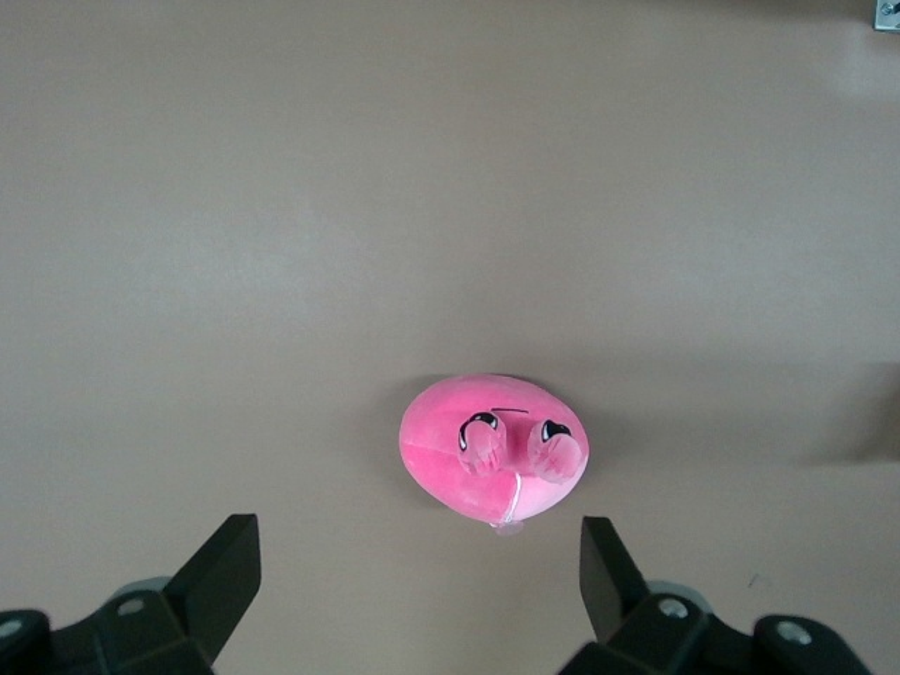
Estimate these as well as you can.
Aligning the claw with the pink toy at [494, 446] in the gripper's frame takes 4 centimetres to the right and 5 centimetres down.
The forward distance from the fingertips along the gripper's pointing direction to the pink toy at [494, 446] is 28 centimetres.
